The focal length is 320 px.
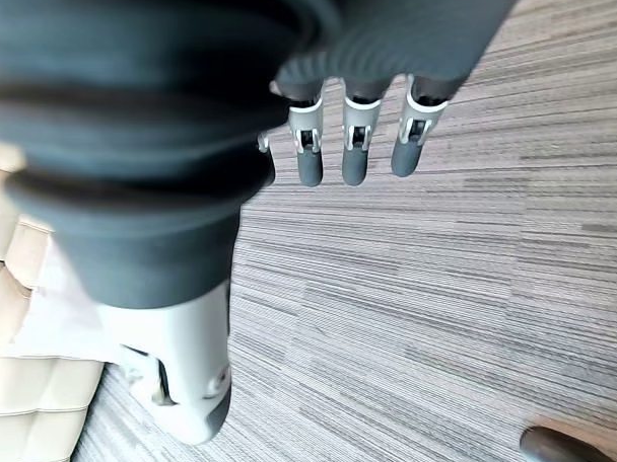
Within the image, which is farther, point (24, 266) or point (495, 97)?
point (24, 266)

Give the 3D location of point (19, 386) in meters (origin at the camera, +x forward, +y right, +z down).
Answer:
(0.998, -0.966, 0.521)

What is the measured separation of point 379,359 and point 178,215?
65.9cm

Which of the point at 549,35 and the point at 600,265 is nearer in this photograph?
the point at 600,265

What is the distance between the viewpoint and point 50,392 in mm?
1074

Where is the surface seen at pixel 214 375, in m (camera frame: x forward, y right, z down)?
(0.079, -0.024, 0.037)

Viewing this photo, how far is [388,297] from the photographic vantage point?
26.02 inches

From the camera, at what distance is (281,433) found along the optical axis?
702 mm

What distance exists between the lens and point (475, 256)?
59.5cm

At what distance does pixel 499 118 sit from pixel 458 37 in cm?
66.8

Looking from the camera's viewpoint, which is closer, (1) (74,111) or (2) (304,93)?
(1) (74,111)

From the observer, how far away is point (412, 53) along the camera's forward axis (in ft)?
0.262

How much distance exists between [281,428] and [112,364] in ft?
2.607

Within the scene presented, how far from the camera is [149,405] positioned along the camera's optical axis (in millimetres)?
78

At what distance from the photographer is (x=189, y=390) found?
0.247ft

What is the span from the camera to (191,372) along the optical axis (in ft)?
0.239

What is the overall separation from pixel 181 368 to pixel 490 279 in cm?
60.8

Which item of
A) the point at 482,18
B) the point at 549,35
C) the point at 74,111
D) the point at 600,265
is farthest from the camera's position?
the point at 549,35

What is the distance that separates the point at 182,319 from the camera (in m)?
0.064

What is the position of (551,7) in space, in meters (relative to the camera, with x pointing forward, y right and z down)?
(0.641, 0.458, -0.422)

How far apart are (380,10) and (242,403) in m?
0.877

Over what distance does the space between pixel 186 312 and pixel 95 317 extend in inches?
47.77

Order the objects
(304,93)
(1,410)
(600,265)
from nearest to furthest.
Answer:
(304,93), (600,265), (1,410)
